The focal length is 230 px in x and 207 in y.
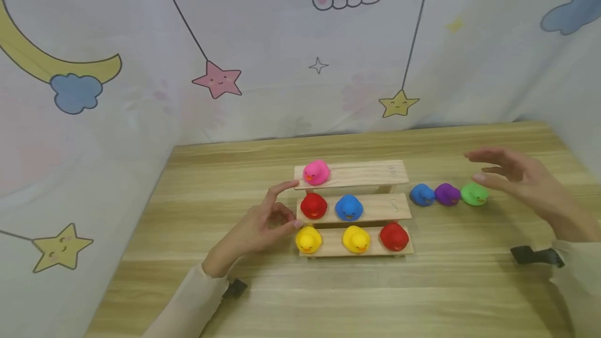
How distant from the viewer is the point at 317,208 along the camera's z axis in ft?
1.27

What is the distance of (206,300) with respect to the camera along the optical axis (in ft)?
1.12

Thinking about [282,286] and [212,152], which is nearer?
[282,286]

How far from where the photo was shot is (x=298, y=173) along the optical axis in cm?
42.6

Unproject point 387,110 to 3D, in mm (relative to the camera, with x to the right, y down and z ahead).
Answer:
(199, -155, 555)

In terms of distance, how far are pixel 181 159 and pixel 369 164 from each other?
0.51m

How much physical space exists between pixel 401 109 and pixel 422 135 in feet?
0.33

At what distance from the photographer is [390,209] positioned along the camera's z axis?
406 millimetres

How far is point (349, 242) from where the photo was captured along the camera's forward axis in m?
0.39

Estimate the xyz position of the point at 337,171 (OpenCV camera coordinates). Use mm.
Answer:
(60, 6, 424)

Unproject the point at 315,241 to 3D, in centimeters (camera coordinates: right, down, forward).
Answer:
(1.9, 13.9, 39.8)

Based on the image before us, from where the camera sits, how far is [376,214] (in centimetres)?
40.5

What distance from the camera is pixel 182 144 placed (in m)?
0.65

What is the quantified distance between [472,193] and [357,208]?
25.9 centimetres

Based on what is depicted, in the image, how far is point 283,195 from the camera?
541 millimetres

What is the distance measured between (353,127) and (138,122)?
0.54 metres

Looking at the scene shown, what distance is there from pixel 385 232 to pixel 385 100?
334 millimetres

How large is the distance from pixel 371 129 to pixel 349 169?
0.865 ft

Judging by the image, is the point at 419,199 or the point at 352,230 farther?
the point at 419,199

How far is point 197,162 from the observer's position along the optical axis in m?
0.62

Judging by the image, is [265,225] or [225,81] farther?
[225,81]

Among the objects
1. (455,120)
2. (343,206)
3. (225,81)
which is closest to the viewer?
(343,206)

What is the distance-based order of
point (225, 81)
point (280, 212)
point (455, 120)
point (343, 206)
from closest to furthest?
point (343, 206)
point (280, 212)
point (225, 81)
point (455, 120)
